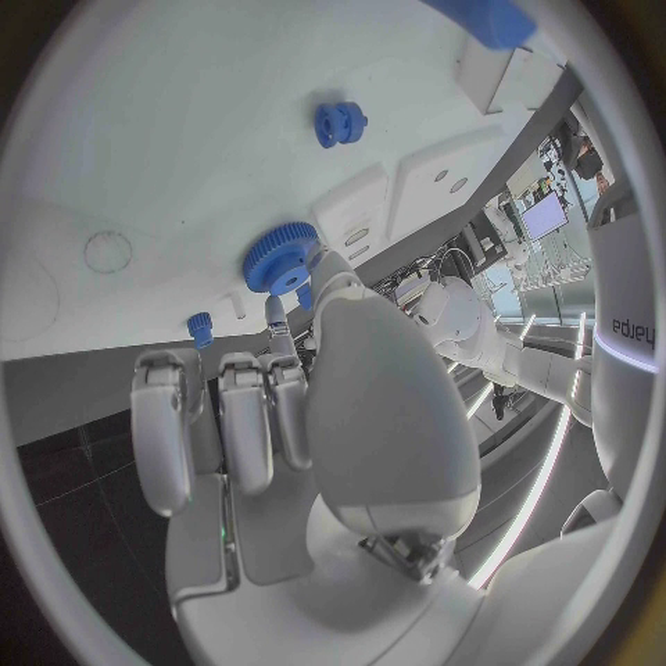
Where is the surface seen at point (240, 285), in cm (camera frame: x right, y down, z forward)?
(-7.1, -3.2, 14.4)

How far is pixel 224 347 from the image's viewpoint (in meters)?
0.291

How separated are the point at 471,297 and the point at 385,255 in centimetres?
15.4

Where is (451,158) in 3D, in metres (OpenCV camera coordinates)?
(0.094, -0.104, 0.097)

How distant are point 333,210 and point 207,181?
7.4 centimetres

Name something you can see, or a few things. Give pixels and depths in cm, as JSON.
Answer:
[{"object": "gear", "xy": [283, 258], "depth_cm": 11.8}]

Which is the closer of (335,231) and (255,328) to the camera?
(335,231)

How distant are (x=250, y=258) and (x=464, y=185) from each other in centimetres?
21.7

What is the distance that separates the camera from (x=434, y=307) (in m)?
0.238

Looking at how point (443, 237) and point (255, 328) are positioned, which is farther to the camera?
point (443, 237)

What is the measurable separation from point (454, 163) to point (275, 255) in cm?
15.0

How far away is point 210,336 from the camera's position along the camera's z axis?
0.145 meters

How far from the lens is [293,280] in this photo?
141 millimetres

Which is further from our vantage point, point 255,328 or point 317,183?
point 255,328

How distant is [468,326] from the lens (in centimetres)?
23.9

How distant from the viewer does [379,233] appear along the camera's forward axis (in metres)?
0.175

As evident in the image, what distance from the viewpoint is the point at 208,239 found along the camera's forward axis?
0.270ft

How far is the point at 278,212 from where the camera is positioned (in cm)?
9.6
